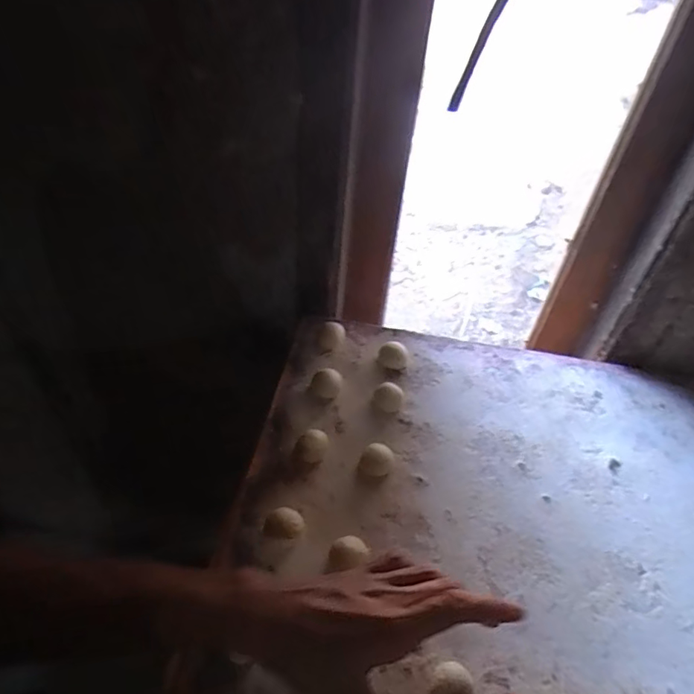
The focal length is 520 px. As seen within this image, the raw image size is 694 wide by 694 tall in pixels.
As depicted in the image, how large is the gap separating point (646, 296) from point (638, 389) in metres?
0.108

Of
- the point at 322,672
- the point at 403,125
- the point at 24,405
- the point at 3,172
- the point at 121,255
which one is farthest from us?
the point at 24,405

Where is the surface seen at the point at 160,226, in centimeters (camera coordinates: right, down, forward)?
(-28.4, -18.3, 77.6)

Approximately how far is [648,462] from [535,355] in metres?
0.165

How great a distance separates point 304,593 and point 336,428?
0.213 m

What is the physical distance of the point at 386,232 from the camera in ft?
2.290

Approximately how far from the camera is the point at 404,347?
617mm

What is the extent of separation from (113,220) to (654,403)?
0.756 meters

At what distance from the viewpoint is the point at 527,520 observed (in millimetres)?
488

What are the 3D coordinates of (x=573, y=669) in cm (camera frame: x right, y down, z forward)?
(17.4, 24.8, 40.8)

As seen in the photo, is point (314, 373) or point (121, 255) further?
point (121, 255)

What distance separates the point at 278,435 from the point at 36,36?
447 millimetres

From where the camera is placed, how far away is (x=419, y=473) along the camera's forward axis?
0.515m

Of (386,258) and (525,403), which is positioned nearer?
(525,403)

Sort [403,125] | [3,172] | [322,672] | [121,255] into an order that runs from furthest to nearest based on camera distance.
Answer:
[121,255]
[3,172]
[403,125]
[322,672]

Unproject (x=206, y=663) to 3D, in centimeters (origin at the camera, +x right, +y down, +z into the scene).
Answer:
(-10.5, 23.7, 38.9)

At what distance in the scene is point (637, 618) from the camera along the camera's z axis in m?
0.436

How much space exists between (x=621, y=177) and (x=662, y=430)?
0.288 metres

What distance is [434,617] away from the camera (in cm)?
32.4

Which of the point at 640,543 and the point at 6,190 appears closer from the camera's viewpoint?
the point at 640,543

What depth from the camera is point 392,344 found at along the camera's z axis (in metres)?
0.617

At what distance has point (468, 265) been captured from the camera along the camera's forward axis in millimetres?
2484

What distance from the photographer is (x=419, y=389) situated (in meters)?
0.590
